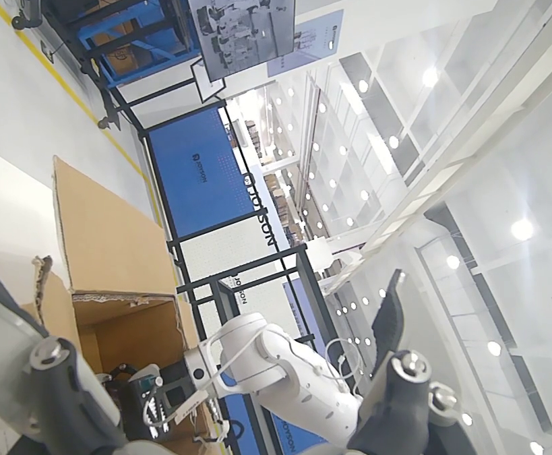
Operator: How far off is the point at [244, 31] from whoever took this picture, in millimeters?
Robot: The depth is 2677 mm.
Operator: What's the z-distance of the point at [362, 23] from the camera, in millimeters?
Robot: Around 3835 mm.
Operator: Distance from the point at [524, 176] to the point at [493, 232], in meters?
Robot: 0.845 m or so.
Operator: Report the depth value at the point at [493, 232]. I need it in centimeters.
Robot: Roughly 497.9 cm.
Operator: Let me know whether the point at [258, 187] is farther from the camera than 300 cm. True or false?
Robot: True
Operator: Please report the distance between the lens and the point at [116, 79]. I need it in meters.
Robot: Looks like 3.095 m.
